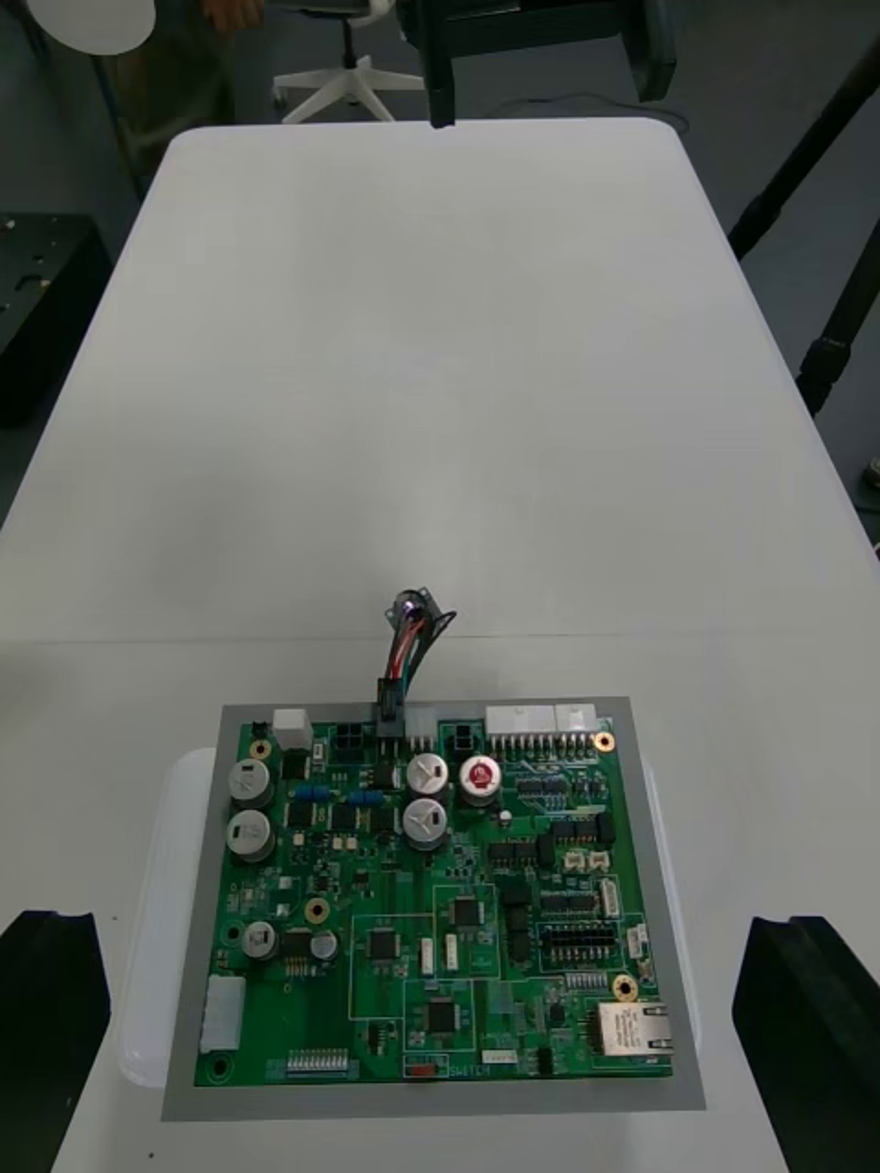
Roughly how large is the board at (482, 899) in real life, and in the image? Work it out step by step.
Physical size ≈ 17.2 cm
Endpoints: (217, 905), (641, 897)
Size in pixels = √((641 − 217)² + (905 − 897)²) = 424 px
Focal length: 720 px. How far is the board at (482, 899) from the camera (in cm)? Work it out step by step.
Distance from the camera = focal length × physical size / size in pixels = 720 × 17.2 / 424 = 29.2 cm
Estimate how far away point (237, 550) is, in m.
0.596
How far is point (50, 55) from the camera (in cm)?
301.3
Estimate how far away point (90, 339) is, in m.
0.759
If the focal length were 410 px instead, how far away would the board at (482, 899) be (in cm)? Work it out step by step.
Distance from the camera = focal length × physical size / size in pixels = 410 × 17.2 / 424 = 16.6 cm
